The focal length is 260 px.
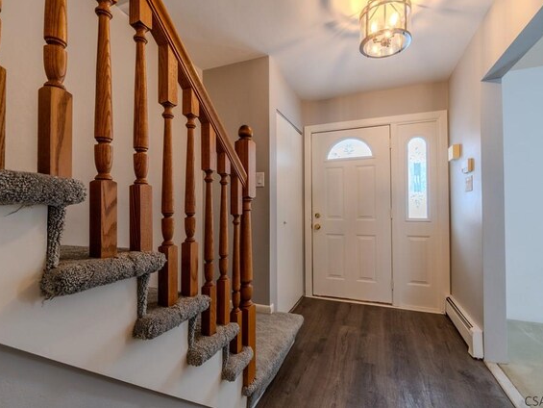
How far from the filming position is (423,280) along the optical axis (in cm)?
272

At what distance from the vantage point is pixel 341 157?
3065 mm

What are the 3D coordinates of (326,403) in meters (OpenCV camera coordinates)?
(0.31, 1.12, 1.48)

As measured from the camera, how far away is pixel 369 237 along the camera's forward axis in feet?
9.67

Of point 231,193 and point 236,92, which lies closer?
point 231,193

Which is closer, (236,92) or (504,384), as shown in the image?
(504,384)

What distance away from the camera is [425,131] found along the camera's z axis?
2.72m

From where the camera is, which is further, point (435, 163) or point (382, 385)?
point (435, 163)

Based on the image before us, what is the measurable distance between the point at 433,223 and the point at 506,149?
2.99 ft

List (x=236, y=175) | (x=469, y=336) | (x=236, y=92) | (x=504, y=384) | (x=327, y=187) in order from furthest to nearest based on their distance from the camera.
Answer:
(x=327, y=187) > (x=236, y=92) > (x=469, y=336) > (x=504, y=384) > (x=236, y=175)

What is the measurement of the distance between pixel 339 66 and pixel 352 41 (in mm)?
360

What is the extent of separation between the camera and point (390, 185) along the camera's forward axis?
2851 mm

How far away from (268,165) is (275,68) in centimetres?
92

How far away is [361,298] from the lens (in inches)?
116

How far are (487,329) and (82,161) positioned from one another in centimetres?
276

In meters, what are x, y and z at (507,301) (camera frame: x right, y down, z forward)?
(2.22, 0.91, 2.41)

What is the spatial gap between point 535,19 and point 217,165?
67.8 inches

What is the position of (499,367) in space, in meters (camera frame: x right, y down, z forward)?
(1.51, 1.08, 1.70)

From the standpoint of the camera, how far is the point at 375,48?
1.72 meters

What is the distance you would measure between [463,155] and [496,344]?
1.43 m

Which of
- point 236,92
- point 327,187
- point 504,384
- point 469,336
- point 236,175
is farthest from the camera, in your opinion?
point 327,187

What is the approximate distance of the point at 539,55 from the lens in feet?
7.05

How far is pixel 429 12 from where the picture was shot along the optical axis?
1744 millimetres
